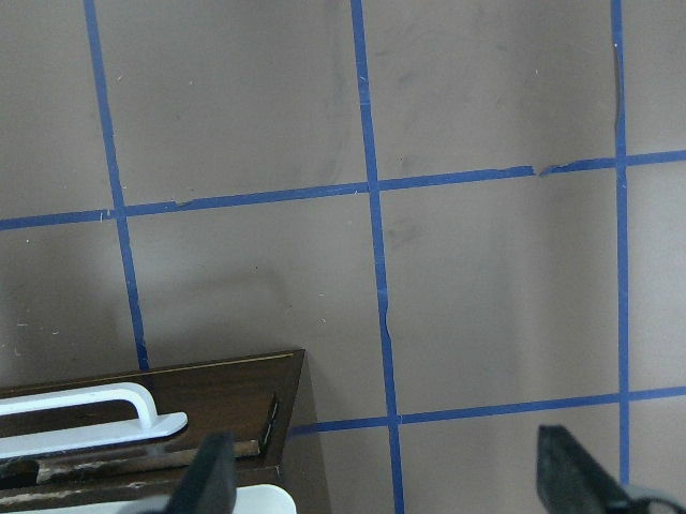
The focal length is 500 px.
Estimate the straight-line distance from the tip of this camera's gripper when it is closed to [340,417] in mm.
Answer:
360

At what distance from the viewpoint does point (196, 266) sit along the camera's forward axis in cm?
48.1

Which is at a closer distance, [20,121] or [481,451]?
[20,121]

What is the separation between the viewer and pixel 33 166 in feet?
1.524

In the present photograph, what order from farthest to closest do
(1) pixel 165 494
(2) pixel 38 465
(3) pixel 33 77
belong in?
(3) pixel 33 77, (2) pixel 38 465, (1) pixel 165 494

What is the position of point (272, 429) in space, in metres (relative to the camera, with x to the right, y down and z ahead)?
(-0.049, 0.119, 0.345)

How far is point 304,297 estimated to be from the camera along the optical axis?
1.597ft

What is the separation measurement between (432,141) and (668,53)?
9.07 inches

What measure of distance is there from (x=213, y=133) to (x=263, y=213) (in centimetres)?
8.7

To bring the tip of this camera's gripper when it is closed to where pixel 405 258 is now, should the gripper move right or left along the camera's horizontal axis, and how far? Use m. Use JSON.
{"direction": "right", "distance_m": 0.047}

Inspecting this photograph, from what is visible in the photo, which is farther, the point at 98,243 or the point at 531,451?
the point at 531,451

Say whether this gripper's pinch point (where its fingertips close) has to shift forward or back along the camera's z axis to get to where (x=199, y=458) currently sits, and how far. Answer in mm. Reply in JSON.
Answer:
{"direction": "back", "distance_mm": 33}

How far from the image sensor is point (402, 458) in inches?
20.20

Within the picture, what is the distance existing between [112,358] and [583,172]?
1.614ft

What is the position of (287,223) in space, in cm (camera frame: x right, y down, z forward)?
(-5.4, -3.4, 47.6)

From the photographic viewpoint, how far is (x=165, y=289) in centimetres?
48.4

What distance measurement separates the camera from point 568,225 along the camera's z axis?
1.570ft

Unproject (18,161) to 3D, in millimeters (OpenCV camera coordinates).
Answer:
(-305, -92, 464)

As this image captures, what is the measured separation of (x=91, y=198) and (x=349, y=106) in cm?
25.8

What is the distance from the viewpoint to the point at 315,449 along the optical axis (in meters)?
0.510

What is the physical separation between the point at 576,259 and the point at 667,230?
92mm

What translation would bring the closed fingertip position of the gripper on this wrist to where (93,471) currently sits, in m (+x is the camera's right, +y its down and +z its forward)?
(-0.178, 0.083, 0.168)

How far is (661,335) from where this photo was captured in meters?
0.496

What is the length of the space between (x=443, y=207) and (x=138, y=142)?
0.292 m

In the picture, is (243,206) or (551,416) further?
(551,416)

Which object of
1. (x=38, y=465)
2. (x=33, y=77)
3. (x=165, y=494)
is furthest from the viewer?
(x=33, y=77)

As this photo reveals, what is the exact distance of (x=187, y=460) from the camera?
33.1 centimetres
